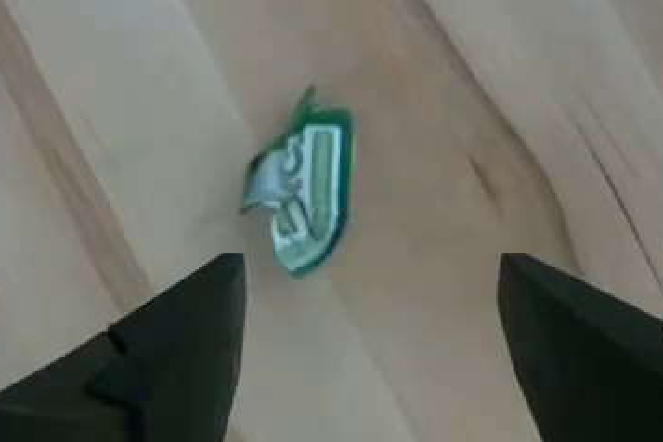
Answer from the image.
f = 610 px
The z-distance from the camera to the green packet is 0.14 metres.
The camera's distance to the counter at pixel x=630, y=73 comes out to 0.13 metres.
